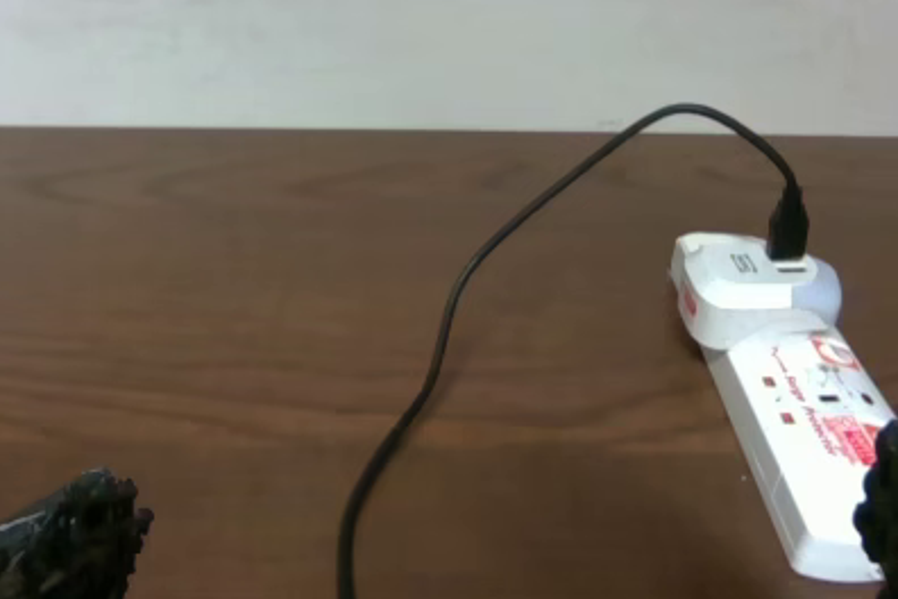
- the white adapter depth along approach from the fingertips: 180 mm
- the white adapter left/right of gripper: right
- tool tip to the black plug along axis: 246 mm
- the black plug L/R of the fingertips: right
